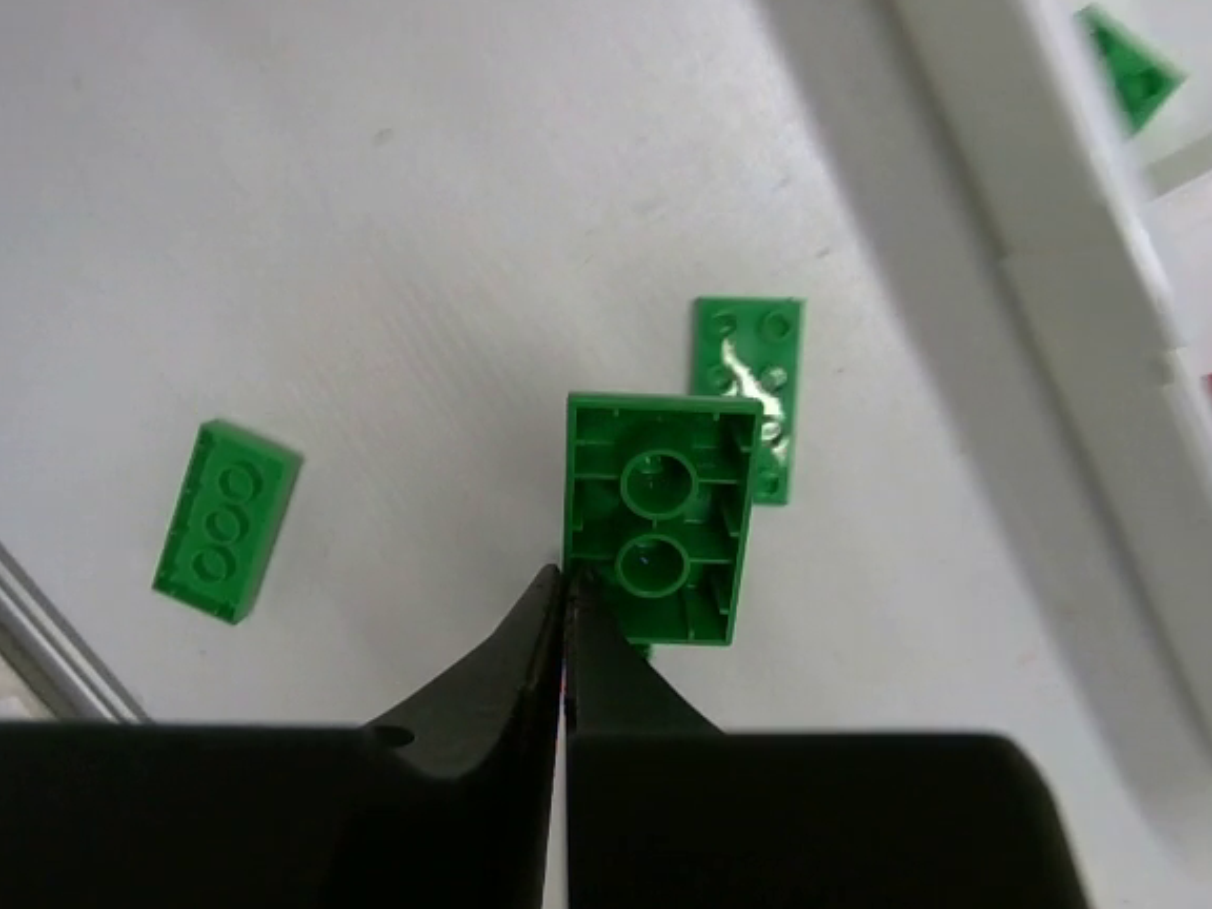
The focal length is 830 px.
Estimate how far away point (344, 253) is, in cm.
26.1
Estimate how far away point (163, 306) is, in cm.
27.0
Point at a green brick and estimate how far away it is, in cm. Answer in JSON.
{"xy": [743, 335], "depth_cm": 24.9}
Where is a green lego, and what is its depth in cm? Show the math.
Position in the image: (238, 476)
Edge pixels: (178, 506), (274, 537)
Apparent span = sqrt((274 - 178)^2 + (537 - 506)^2) = 101 px
True span ≈ 3.3 cm
Distance from the camera = focal length * true span / apparent span = 830 * 3.3 / 101 = 27.1 cm
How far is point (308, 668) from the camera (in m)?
0.298
